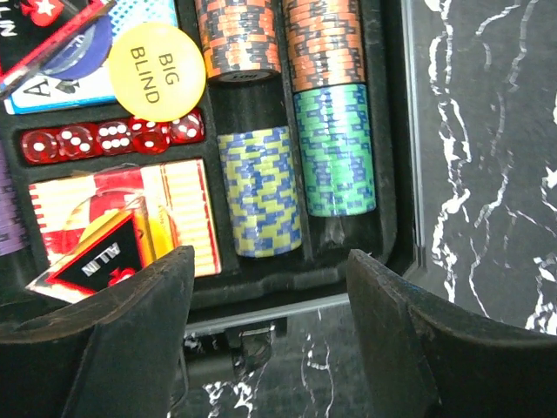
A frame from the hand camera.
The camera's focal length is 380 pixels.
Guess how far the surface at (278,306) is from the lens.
8.1 in
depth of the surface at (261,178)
7.7 in
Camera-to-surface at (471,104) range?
10.0 in
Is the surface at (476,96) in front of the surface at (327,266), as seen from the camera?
no
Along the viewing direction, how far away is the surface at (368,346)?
4.5 in
